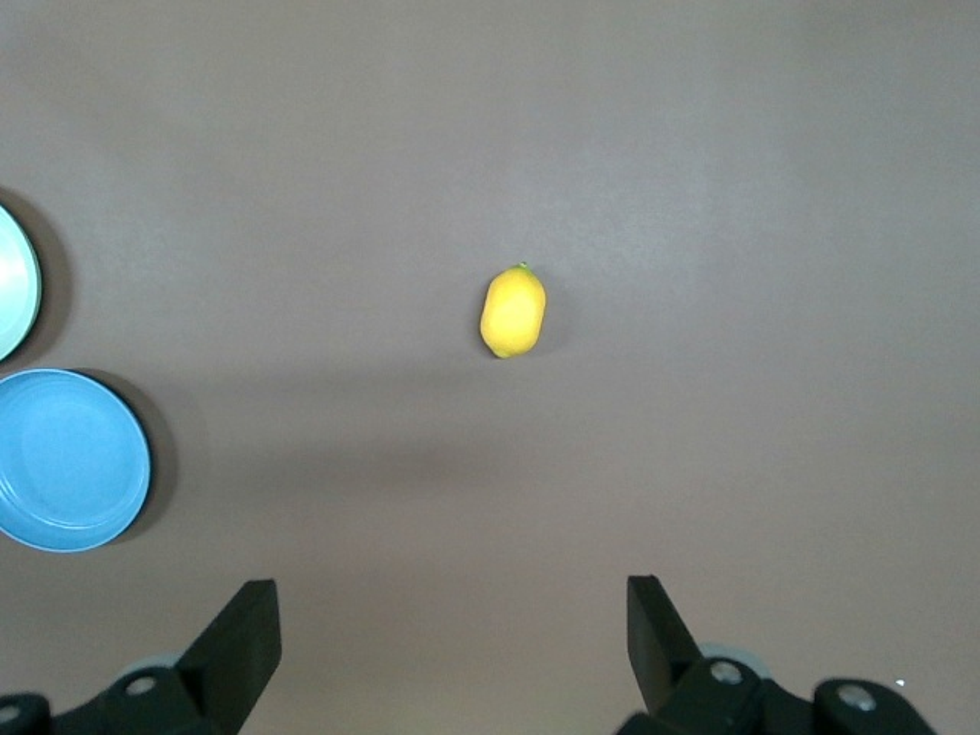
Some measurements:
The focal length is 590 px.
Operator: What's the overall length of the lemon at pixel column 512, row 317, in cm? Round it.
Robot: 9 cm
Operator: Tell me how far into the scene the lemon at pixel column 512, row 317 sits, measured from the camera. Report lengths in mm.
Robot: 554 mm
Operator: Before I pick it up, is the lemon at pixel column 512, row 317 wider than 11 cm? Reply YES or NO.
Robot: NO
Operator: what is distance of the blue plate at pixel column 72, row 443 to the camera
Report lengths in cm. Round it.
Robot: 63 cm
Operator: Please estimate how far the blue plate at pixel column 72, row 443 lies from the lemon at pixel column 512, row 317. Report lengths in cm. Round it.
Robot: 49 cm
